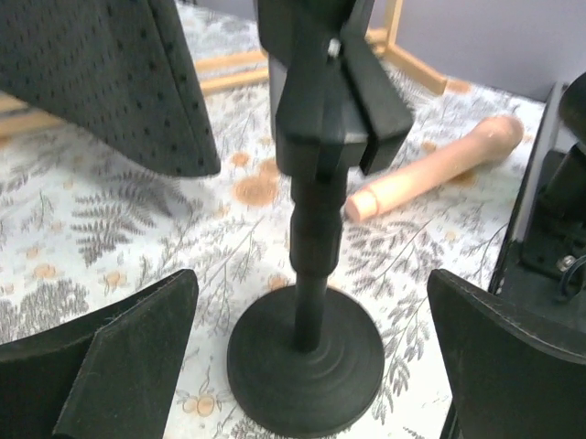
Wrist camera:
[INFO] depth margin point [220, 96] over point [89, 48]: 220mm.
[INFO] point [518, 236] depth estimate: 354mm.
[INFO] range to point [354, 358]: 265mm.
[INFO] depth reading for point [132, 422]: 98mm.
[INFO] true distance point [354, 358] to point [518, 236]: 207mm.
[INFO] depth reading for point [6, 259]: 342mm.
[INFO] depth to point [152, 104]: 293mm.
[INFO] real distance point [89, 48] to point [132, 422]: 305mm.
